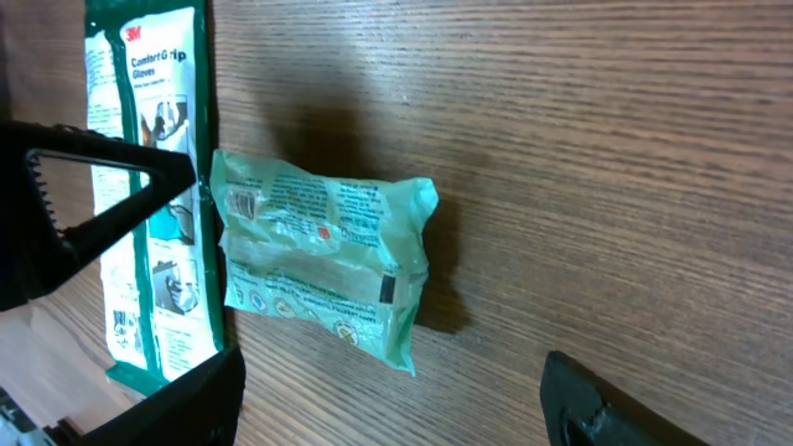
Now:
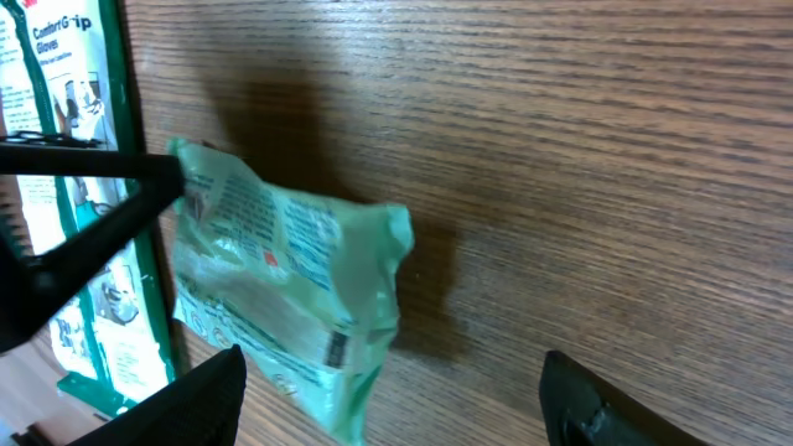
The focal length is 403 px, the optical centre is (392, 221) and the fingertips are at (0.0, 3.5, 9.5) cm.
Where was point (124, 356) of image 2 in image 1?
[177, 344]
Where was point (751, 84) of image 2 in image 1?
[719, 124]
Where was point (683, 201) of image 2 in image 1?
[672, 207]
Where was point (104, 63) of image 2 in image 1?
[193, 88]
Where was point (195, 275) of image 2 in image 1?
[252, 260]
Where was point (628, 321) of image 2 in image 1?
[632, 302]
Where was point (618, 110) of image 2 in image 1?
[623, 140]
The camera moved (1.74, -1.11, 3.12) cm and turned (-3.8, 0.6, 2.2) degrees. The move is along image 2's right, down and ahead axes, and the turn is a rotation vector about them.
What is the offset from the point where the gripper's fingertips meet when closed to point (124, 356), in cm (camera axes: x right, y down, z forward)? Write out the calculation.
Same point in image 1: (177, 344)
Lens distortion: small
With the camera's turn undone = (177, 344) rotated by (3.8, -0.6, -2.2) degrees = (180, 324)
Parallax in x = 180 − 124 = 56 px
Pixels from centre = 180 − 392 = -212 px
Depth = (focal length × move right − pixels from centre × move ahead) / parallax = (403 × 1.74 − (-212) × 3.12) / 56 = (701.22 − (-661.44)) / 56 = 1362.66 / 56 = 24.3 cm
Right of the camera ≈ -16.4 cm
Down from the camera ≈ 8.2 cm
From the fingertips = (right, down, depth) − fingertips = (-16.4, 8.2, 24.3) − (0.0, 3.5, 9.5) = (-16.4, 4.7, 14.8) cm
Between the fingers? no
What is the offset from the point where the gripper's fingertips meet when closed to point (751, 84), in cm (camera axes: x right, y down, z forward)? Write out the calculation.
Same point in image 1: (719, 124)
Lens distortion: small
With the camera's turn undone = (719, 124) rotated by (3.8, -0.6, -2.2) degrees = (714, 84)
Parallax in x = 714 − 751 = -37 px
Pixels from centre = 714 − 392 = 322 px
Depth = (focal length × move right − pixels from centre × move ahead) / parallax = (403 × 1.74 − 322 × 3.12) / (-37) = (701.22 − 1004.64) / (-37) = -303.42 / (-37) = 8.2 cm
Right of the camera = (x − centre x) × depth / focal length = (751 − 392) × 8.2 / 403 = 7.3 cm
Down from the camera = (y − centre y) × depth / focal length = (84 − 221) × 8.2 / 403 = -2.8 cm
From the fingertips = (right, down, depth) − fingertips = (7.3, -2.8, 8.2) − (0.0, 3.5, 9.5) = (7.3, -6.3, -1.3) cm
Between the fingers? no
